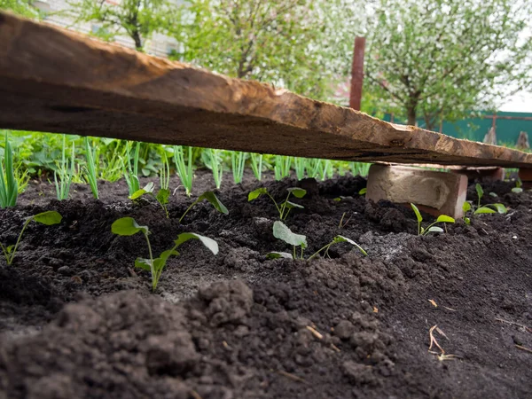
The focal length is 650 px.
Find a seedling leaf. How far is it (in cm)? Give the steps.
Pixel: (199, 237)
Opposite edges: (177, 236), (217, 246)
Span in pixels = √((217 − 177)² + (246 − 236)²) = 41 px
Real span ≈ 4.4 cm
Depth = focal length × real span / span in pixels = 650 × 4.4 / 41 = 69.8 cm
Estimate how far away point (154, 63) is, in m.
0.60
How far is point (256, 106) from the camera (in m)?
0.66
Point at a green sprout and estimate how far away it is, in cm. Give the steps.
Pixel: (163, 257)
Opposite edges: (111, 230), (217, 253)
Span in pixels = √((217 − 111)² + (253 − 230)²) = 108 px
Real span ≈ 13.0 cm
Depth = focal length × real span / span in pixels = 650 × 13.0 / 108 = 78.2 cm
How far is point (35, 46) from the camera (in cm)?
55.4
